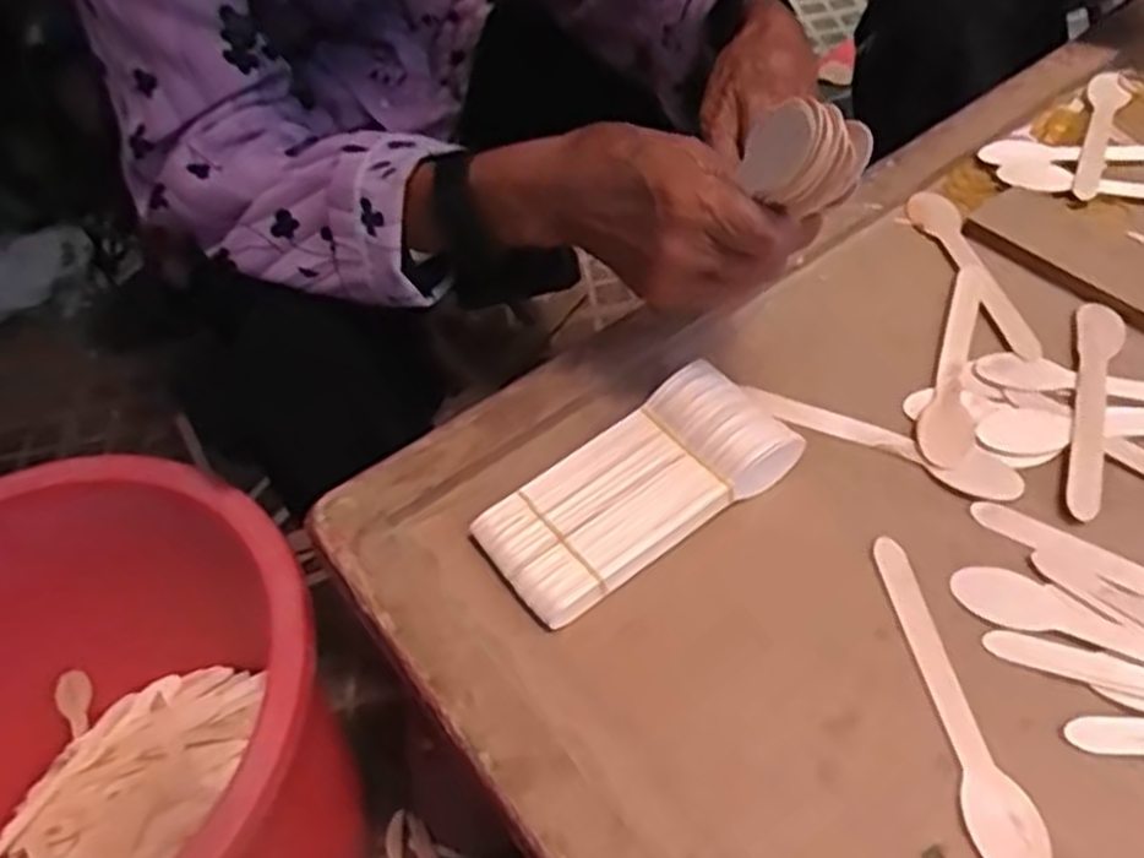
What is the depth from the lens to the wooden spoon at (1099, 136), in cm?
64.1
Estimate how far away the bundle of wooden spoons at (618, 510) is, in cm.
46.8
